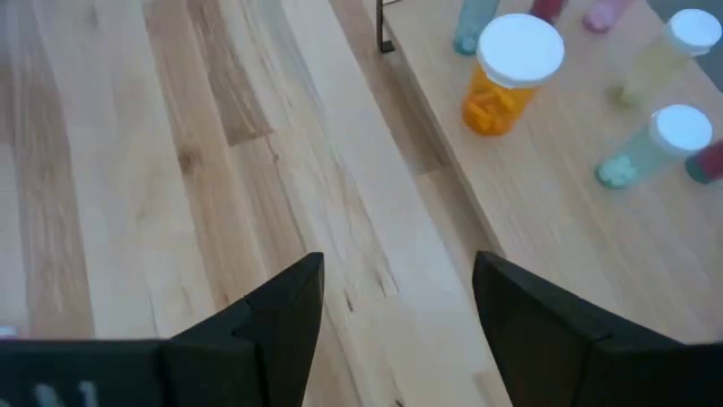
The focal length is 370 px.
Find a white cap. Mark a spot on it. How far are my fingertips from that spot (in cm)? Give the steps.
Where the fingertips would meet: pixel (401, 267), depth ≈ 10.9 cm
White cap: pixel (521, 46), depth ≈ 19.7 cm
Ahead = object depth - fingertip depth = 19.7 - 10.9 = 8.8 cm
Right of the fingertips ≈ 7.4 cm
Down from the fingertips ≈ -10.5 cm
Straight-line distance = √(ahead² + right² + down²) = √(8.8² + 7.4² + (-10.5)²) = 15.6 cm
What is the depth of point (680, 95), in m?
0.26
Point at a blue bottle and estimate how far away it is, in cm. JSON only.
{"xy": [465, 46], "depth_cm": 27.2}
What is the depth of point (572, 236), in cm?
22.9
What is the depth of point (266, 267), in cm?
27.7
